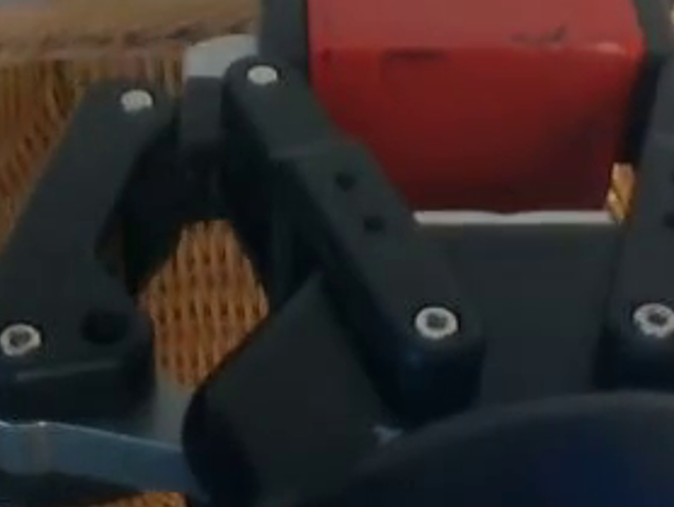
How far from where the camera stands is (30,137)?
0.432 metres

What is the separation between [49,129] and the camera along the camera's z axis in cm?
44.2

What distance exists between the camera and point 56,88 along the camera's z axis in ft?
1.422

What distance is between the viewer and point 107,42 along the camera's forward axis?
13.87 inches

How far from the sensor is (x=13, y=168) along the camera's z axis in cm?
42.8
